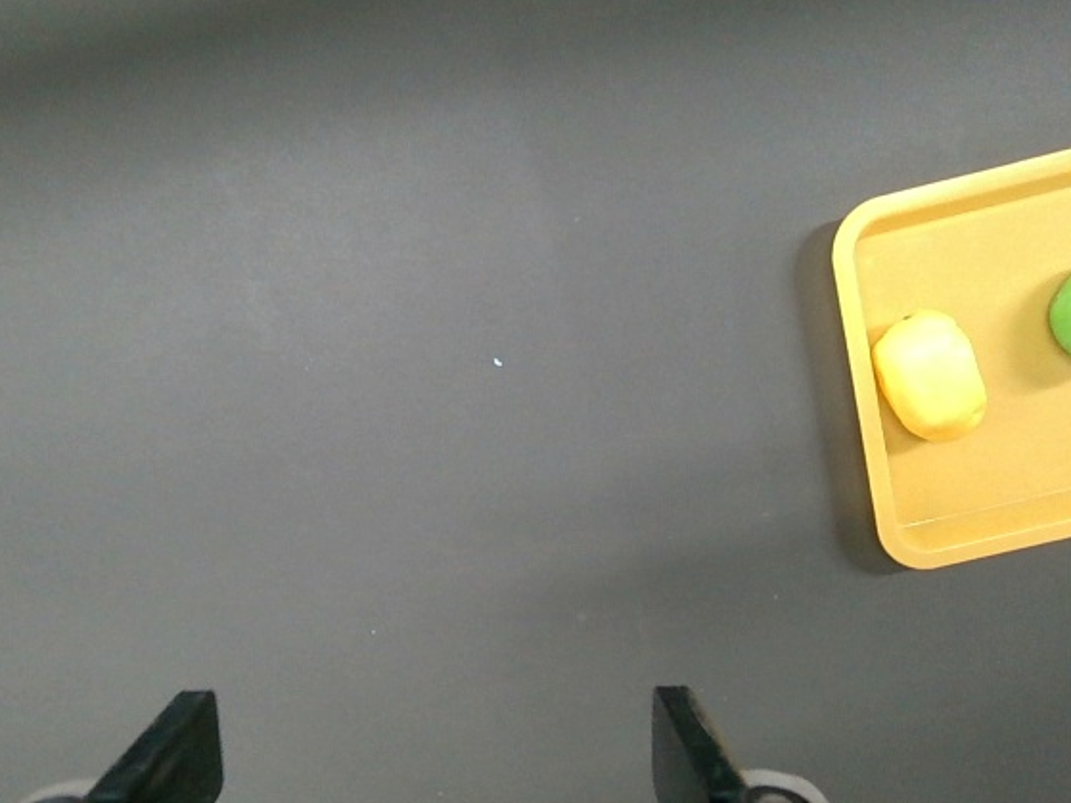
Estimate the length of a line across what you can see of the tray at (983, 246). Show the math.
Actual size ≈ 26.1 cm
Edge pixels: (957, 179), (1018, 546)
Size in the image = √((1018 − 957)² + (546 − 179)²) = 372 px
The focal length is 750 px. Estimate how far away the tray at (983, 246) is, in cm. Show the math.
Distance from the camera = focal length × actual size ÷ size in the image = 750 × 26.1 ÷ 372 = 52.6 cm
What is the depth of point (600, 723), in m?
0.58
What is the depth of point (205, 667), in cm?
57.5
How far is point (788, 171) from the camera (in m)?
0.52
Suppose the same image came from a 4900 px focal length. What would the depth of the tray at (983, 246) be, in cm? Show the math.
Distance from the camera = focal length × actual size ÷ size in the image = 4900 × 26.1 ÷ 372 = 343.8 cm
